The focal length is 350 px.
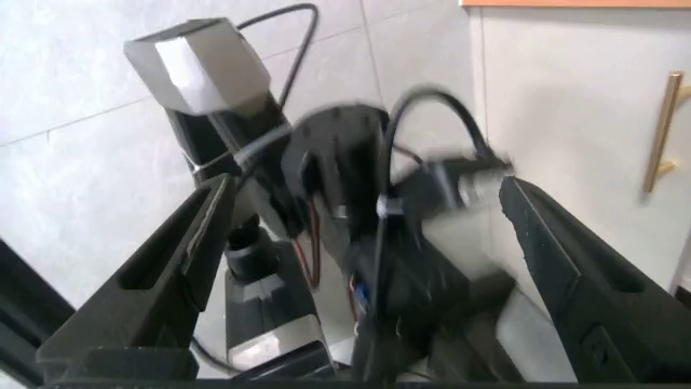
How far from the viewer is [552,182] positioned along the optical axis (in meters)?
0.609

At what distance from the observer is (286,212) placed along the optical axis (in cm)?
28.7
